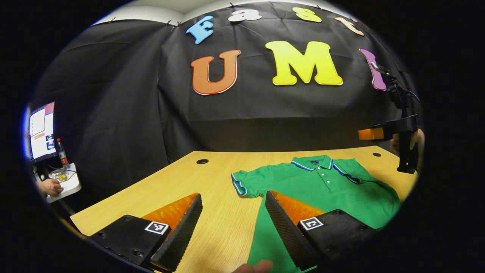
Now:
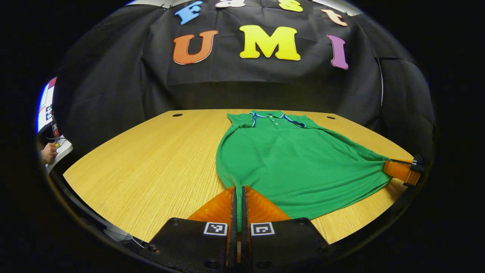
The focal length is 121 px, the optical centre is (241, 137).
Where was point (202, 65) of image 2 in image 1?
[229, 95]
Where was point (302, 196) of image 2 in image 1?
out of view
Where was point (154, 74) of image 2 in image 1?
[173, 105]
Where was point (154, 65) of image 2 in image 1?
[172, 94]
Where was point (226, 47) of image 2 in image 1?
[255, 72]
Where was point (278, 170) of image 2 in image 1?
out of view
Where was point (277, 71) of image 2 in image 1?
[320, 101]
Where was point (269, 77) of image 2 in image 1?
[311, 111]
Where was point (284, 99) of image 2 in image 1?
[329, 137]
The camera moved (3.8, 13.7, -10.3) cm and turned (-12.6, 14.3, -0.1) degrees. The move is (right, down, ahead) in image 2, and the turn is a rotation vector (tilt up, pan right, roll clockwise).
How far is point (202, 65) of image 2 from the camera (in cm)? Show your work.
In image 1: (229, 95)
Lens distortion: too large to triangulate
Depth by eye ≈ 55.9 cm
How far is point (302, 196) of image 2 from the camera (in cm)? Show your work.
In image 1: out of view, so can't triangulate
Depth by eye ≈ 14.3 cm
